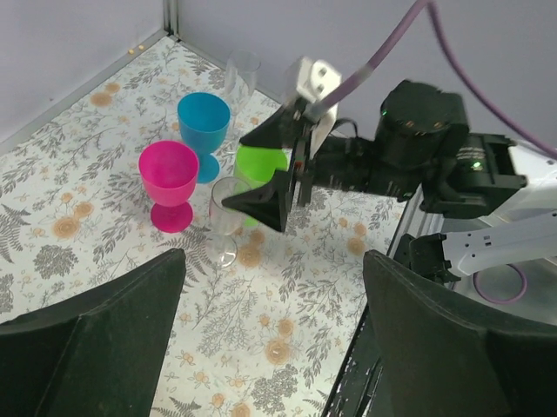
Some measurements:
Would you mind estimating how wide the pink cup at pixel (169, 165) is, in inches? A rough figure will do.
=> 3 in
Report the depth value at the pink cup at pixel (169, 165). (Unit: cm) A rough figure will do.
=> 54 cm
